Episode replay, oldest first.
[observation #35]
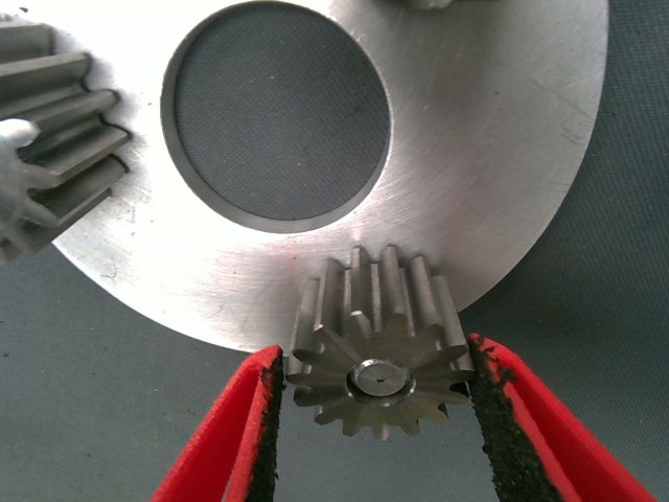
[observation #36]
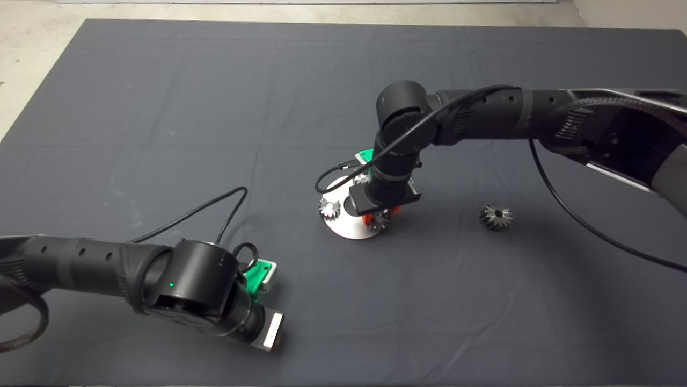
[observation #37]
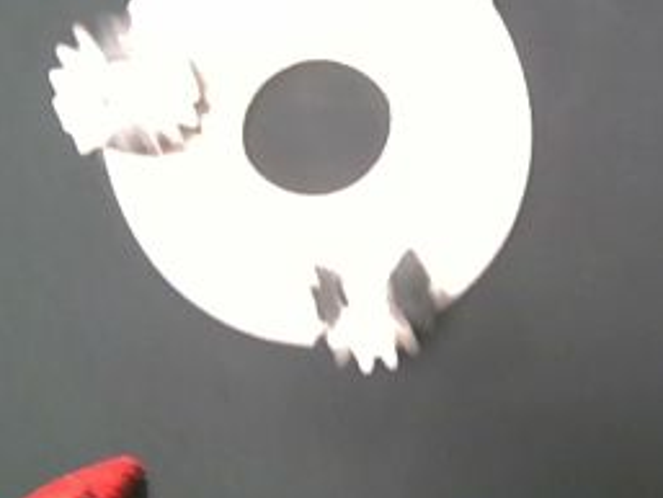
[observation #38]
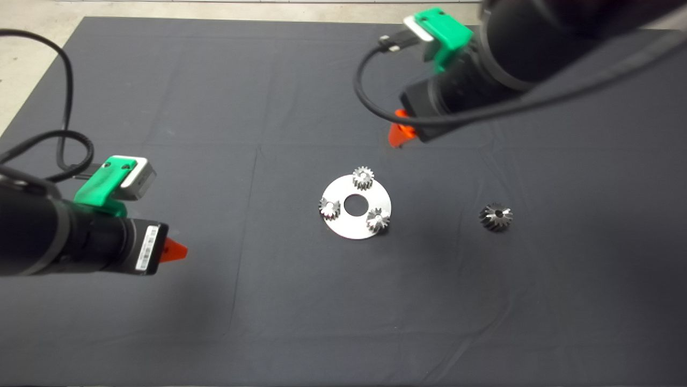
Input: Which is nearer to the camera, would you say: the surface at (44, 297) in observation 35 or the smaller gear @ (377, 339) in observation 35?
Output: The smaller gear @ (377, 339) in observation 35.
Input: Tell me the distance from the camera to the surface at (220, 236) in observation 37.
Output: 32.8 cm.
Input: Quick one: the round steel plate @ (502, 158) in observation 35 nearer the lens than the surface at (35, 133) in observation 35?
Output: No.
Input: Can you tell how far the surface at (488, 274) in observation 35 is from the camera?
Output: 10.6 cm.
